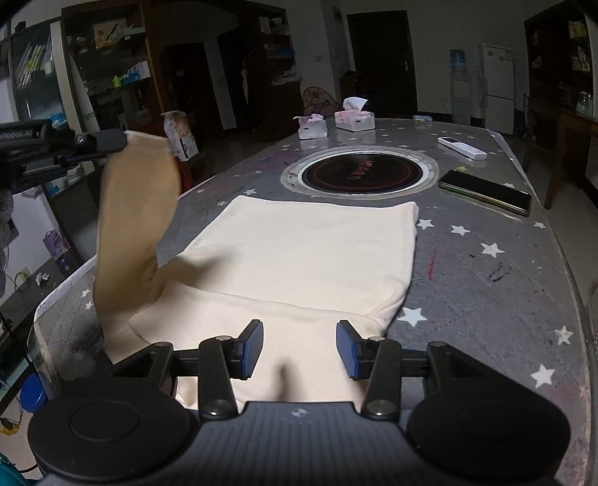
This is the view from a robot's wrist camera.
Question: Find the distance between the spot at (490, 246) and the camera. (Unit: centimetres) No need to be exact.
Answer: 27

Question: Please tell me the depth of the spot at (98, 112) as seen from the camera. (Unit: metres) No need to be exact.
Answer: 1.51

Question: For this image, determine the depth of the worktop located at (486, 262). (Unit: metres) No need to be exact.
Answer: 0.25

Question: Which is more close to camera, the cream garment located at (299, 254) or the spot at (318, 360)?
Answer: spot at (318, 360)

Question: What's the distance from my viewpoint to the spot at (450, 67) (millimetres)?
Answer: 3187

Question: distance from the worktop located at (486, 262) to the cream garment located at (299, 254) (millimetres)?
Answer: 212

